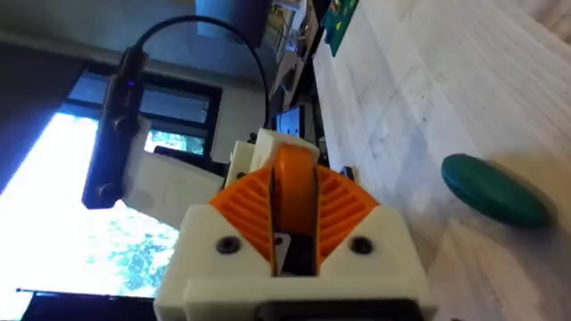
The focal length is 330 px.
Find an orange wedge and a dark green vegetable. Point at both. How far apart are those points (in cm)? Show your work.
Orange wedge: pixel (294, 189), depth ≈ 15.1 cm
Dark green vegetable: pixel (495, 188), depth ≈ 21.5 cm
Difference in the image plane ≈ 13.4 cm
Depth difference = 21.5 - 15.1 = 6.4 cm
Total distance = sqrt(difference in the image plane^2 + depth difference^2) = sqrt(13.4^2 + 6.4^2) = 14.8 cm
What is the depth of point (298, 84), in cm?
134.7
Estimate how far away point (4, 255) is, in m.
2.179
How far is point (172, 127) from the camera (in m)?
3.206
